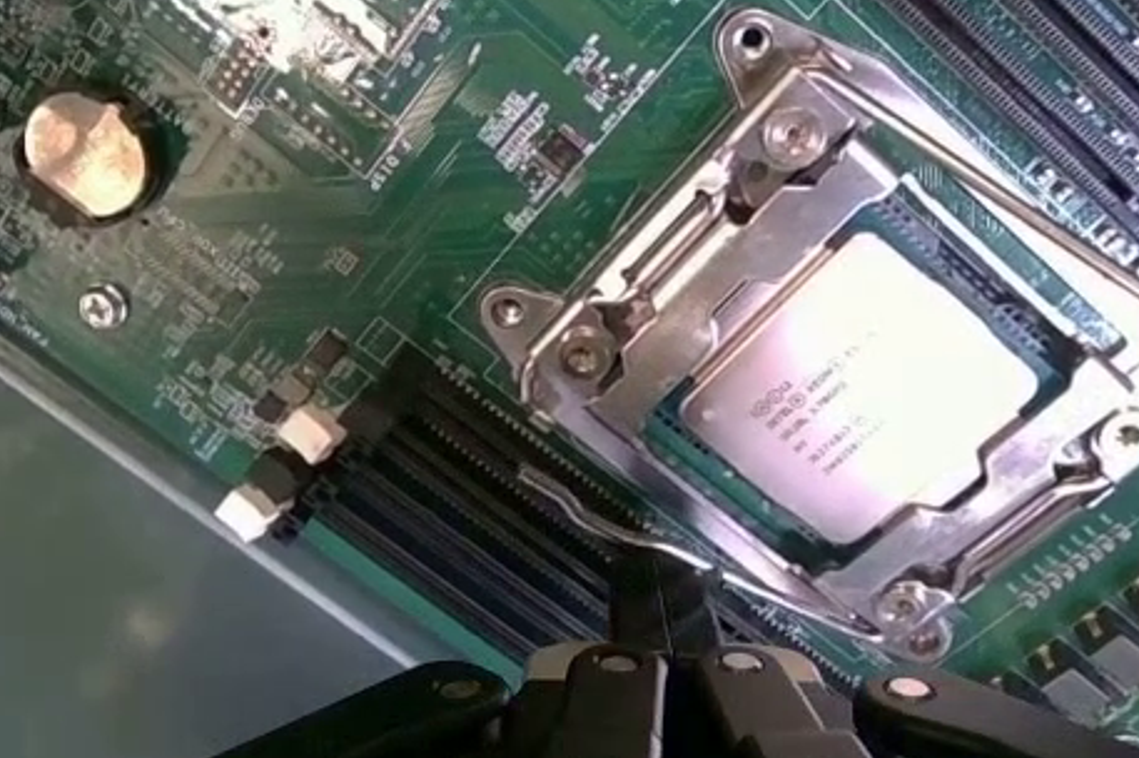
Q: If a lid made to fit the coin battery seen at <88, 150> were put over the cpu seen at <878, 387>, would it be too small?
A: Yes
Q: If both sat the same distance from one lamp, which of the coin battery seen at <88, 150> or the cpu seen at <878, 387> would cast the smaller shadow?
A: The coin battery
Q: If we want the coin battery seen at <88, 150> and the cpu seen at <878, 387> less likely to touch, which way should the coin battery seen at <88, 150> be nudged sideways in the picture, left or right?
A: Left
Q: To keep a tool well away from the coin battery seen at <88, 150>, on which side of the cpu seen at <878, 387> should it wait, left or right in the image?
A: Right
